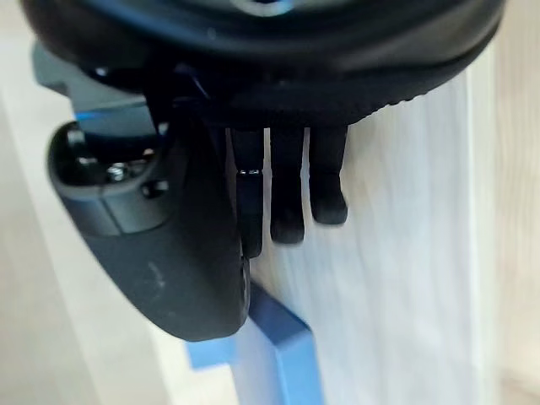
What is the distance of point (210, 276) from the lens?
75mm

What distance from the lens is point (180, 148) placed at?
0.057m

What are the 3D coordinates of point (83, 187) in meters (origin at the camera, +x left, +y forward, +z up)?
(0.037, 0.049, 0.003)

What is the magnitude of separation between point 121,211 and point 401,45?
0.196 ft

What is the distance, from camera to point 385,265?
0.410ft

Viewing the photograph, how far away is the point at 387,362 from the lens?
0.139 metres

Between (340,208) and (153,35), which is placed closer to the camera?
(153,35)

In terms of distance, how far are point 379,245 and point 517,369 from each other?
0.079 m

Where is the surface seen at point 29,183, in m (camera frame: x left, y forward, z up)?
(0.311, 0.324, 0.027)

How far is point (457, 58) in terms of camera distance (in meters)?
0.051

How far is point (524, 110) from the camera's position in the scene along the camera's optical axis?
3.24 inches

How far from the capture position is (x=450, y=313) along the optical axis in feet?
0.336

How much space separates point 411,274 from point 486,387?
2.08 inches

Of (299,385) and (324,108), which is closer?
(324,108)

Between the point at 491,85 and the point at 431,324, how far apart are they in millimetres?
95

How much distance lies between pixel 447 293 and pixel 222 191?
9.7 centimetres

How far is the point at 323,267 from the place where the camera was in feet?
0.558

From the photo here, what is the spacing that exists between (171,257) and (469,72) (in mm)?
100

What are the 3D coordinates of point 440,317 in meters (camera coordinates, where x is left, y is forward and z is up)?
(-0.070, 0.107, -0.047)

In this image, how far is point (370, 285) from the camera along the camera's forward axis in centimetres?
13.6

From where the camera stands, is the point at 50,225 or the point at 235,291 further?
the point at 50,225

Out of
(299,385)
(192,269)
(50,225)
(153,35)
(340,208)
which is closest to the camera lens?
(153,35)

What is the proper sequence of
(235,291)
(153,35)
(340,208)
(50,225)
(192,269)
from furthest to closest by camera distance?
(50,225)
(340,208)
(235,291)
(192,269)
(153,35)
